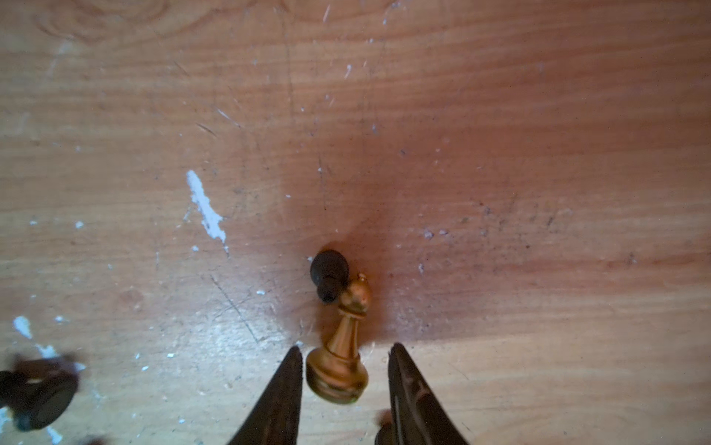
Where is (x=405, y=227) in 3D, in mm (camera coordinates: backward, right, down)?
(-106, 25, 4)

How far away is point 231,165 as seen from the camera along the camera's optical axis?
0.325ft

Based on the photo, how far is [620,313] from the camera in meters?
0.12

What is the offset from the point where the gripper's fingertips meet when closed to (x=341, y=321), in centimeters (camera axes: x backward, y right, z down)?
(-0.6, -0.3, -1.1)

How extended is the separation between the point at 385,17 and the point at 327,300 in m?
0.10

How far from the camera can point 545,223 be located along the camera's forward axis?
0.11m

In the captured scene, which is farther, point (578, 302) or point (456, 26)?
point (578, 302)

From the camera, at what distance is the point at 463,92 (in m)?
0.10

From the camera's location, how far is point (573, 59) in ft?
0.33

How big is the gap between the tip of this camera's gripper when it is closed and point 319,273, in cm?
3.2

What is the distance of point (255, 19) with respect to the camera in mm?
92

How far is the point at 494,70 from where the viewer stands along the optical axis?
9.9 centimetres

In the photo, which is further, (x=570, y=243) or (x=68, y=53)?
(x=570, y=243)

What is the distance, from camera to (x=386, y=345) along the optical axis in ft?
0.38

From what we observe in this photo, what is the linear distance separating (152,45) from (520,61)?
5.53 inches

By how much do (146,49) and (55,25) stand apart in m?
0.03

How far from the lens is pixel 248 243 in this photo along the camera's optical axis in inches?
4.09

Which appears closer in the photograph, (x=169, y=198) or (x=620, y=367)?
(x=169, y=198)

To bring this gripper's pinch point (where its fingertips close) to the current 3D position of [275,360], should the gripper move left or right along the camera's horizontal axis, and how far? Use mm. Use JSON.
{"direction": "left", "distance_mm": 33}

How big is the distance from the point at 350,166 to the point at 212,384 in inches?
4.33

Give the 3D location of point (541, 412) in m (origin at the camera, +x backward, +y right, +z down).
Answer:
(-0.124, 0.097, 0.091)

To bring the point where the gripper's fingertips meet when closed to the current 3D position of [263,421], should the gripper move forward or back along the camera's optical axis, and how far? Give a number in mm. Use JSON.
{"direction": "back", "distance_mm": 32}

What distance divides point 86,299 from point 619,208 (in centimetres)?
23.2

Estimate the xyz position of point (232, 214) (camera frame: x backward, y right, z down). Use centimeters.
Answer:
(-10.2, -4.7, -0.1)

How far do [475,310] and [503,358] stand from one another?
0.03m
